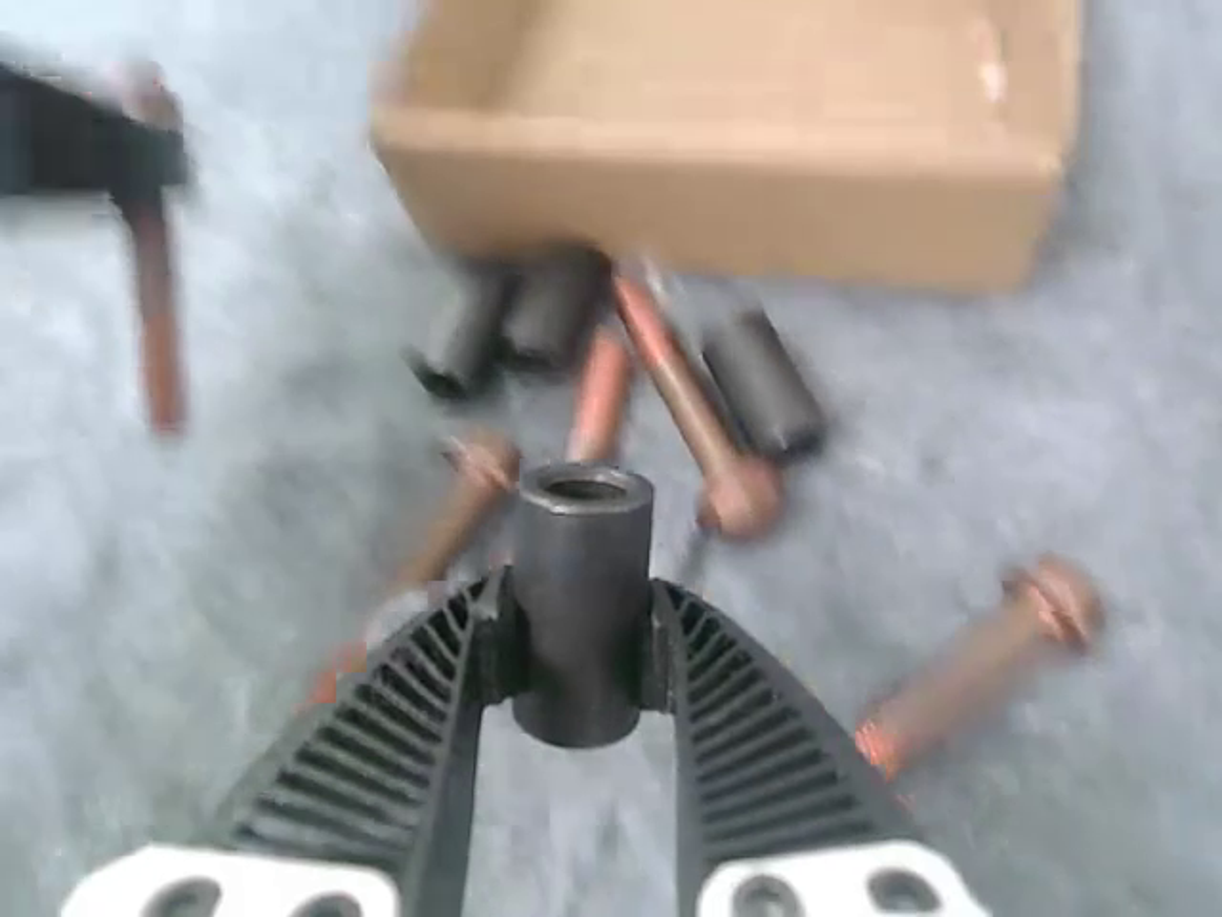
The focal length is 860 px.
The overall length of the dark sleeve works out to 39 mm.
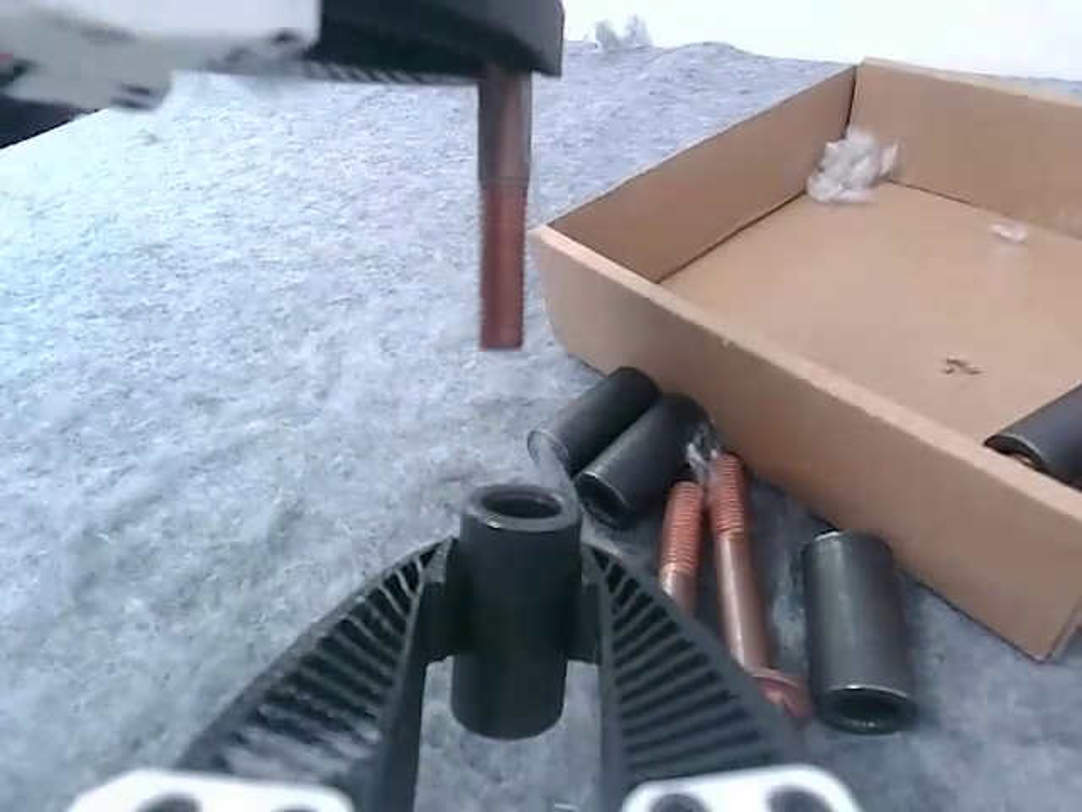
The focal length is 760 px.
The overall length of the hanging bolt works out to 46 mm.
